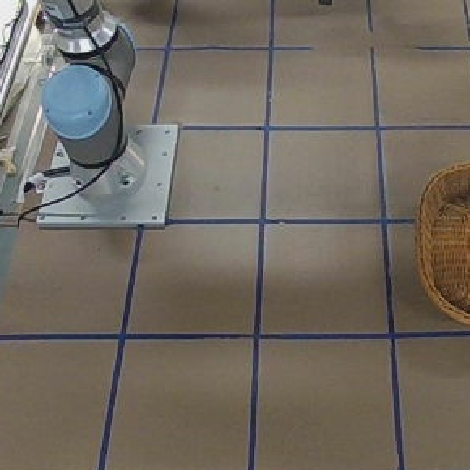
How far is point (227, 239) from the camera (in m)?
1.162
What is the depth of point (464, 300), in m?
1.078
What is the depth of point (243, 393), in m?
1.014
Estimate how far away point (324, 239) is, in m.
1.163
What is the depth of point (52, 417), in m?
0.997
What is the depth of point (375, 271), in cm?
112.5
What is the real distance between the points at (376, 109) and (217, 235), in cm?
46.2
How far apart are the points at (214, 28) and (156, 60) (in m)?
0.171
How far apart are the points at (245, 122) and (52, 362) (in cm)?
62.4
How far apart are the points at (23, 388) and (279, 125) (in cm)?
71.6
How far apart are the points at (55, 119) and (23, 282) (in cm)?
31.8
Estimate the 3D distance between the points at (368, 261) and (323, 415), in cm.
30.3
